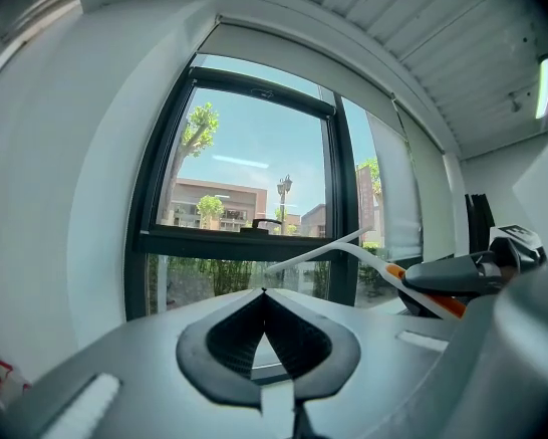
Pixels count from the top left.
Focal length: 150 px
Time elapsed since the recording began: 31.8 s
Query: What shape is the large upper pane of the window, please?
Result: It is roughly rectangular, though the wide lens makes it look a little curved.
Query: Nearer to camera: the spot at <363, 255>, or pixel <337, 105>?
Result: spot at <363, 255>
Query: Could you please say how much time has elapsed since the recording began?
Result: 31.8 s
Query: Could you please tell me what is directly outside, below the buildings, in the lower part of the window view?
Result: Green plants are growing outside, below the buildings.
Query: Tell me which of pixel <281, 159> and pixel <233, 222> is more distant from the lens.
Result: pixel <281, 159>
Query: Give me the depth of pixel <325, 264>. Use cm.
Result: 71.7
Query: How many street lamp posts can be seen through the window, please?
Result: One lamp post
